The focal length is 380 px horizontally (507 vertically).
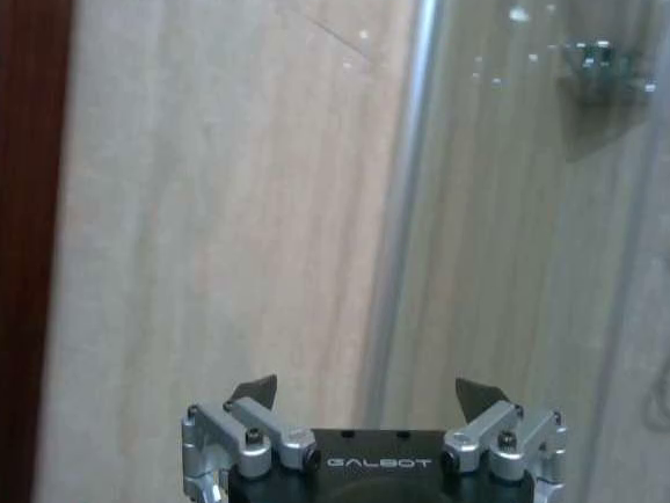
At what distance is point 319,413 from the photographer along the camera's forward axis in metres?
0.685

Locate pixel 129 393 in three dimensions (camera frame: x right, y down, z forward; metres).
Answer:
(-0.265, 0.138, 0.497)

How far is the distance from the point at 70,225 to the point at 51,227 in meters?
0.022

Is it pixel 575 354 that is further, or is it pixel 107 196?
pixel 575 354

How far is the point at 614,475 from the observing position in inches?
40.49

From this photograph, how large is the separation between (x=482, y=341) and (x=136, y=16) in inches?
36.22

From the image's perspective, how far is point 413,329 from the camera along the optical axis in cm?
76.9

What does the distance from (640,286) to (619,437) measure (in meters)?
0.322

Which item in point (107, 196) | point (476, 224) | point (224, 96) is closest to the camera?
point (107, 196)

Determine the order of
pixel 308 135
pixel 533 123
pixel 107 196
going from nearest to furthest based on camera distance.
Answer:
pixel 107 196, pixel 308 135, pixel 533 123

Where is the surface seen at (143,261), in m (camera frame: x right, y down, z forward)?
(-0.240, 0.009, 0.487)

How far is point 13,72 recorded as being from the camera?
39.2 centimetres

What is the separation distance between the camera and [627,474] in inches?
39.63

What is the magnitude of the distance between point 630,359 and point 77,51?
131.4 centimetres

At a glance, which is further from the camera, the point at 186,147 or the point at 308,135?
the point at 308,135

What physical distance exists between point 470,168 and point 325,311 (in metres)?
0.424

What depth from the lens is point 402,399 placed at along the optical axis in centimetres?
76.3

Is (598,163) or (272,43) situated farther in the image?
(598,163)

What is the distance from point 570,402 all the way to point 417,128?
2.842 ft

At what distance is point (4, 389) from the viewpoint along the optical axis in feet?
1.358

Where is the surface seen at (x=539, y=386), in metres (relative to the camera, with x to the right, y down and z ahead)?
(0.661, 0.326, 1.193)

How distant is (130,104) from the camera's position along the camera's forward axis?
0.459 meters

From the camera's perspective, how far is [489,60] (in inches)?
33.27
